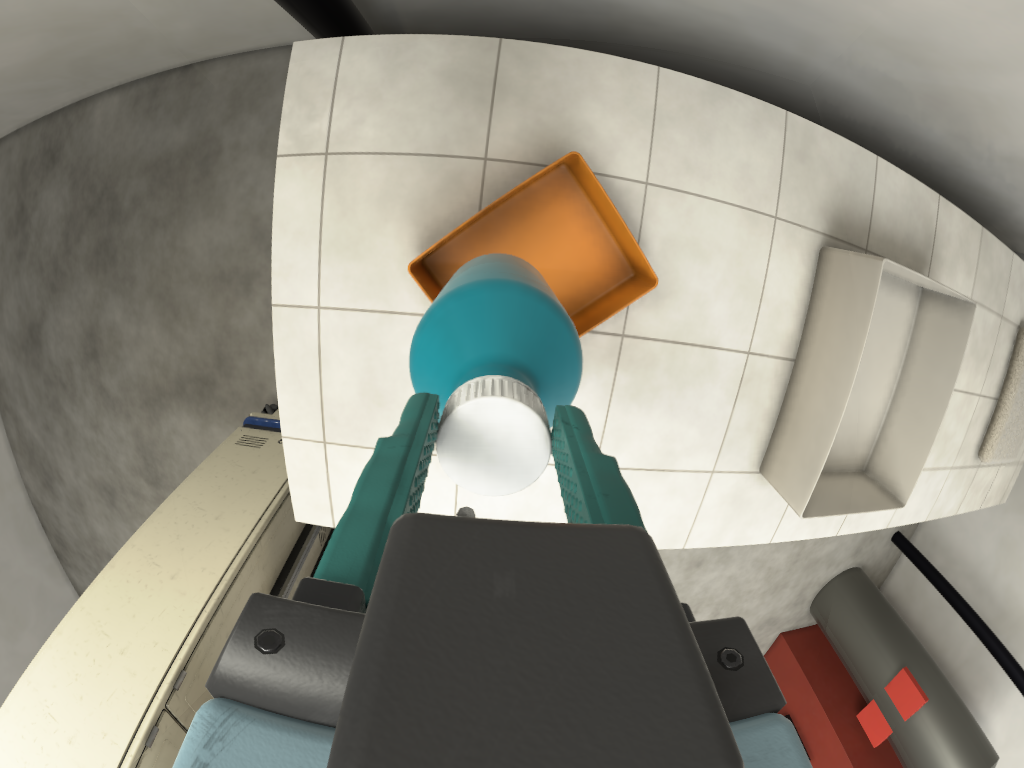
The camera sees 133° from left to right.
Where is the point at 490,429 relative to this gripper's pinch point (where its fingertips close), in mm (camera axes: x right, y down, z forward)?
(-2, 3, -8)

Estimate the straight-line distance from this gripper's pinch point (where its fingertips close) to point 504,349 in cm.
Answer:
4.6

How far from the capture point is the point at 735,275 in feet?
1.93

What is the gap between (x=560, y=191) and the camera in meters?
0.54

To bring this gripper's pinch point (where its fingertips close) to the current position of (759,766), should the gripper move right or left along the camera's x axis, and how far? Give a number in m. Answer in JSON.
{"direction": "right", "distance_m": 0.037}

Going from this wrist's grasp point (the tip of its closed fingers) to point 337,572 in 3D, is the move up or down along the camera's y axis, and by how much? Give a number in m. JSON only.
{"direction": "down", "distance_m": 0.023}

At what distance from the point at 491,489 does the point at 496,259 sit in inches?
8.18

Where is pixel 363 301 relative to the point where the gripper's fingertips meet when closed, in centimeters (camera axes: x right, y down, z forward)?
(-20.2, -12.9, 41.9)

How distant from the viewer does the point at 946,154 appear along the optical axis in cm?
66.2

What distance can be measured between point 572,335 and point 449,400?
0.09 m

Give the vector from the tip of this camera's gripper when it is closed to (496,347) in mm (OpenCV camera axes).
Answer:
(-1, -30, 35)

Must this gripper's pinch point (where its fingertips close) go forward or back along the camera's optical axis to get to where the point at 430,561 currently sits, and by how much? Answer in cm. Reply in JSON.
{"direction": "back", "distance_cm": 12.7}

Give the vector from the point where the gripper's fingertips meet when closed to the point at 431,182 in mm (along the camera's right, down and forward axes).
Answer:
(-100, -279, 365)

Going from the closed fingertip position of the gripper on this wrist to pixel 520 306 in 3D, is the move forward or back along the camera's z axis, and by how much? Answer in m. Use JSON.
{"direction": "forward", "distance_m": 0.050}

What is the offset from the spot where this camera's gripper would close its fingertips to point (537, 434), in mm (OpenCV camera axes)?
(16, 5, -7)

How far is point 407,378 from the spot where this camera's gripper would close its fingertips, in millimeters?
485

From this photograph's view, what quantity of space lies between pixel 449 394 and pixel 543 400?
0.149 ft

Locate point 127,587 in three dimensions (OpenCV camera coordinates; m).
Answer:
(-0.618, 0.327, 0.463)

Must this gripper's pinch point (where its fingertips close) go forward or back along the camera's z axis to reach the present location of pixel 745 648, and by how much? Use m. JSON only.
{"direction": "back", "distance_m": 0.114}

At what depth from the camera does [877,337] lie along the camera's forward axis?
0.63 m
